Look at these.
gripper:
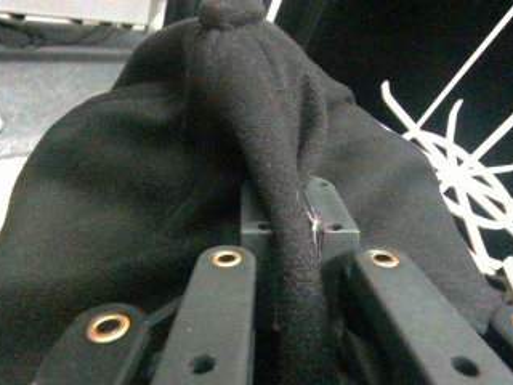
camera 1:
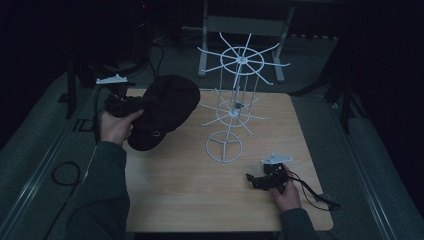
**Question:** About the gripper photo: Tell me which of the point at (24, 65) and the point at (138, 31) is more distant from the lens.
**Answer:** point at (138, 31)

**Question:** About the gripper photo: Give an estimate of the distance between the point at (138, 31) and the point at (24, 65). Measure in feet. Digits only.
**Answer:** 2.6

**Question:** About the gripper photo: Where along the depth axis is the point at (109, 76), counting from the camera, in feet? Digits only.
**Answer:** 5.4

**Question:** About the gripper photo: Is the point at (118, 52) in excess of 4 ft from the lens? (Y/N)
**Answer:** Y.

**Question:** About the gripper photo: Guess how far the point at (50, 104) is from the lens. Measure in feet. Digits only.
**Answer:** 4.5

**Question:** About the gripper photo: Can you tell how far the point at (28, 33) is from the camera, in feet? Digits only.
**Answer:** 5.5

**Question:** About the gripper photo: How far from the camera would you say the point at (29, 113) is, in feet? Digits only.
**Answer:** 4.2

